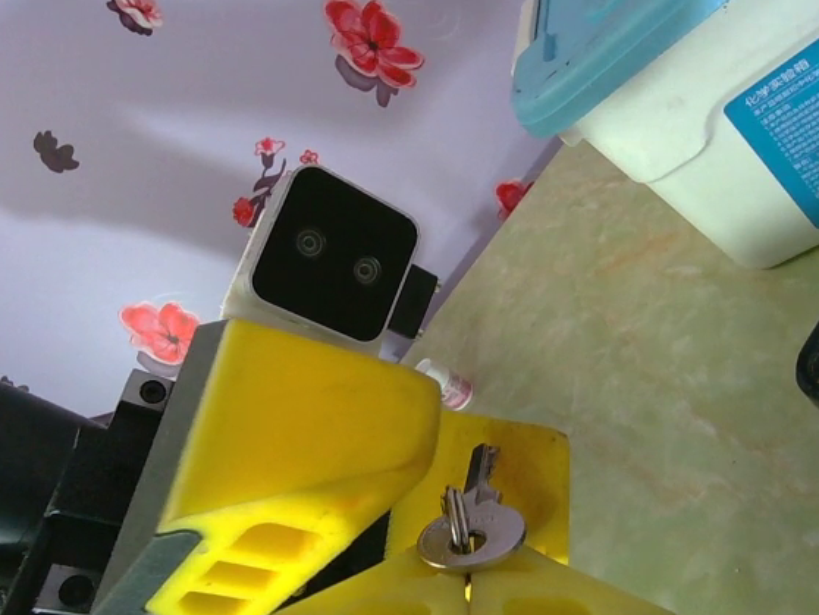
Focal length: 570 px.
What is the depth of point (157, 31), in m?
0.56
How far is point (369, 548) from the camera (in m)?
0.13
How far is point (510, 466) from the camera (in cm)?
10.6
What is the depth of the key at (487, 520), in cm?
8.8
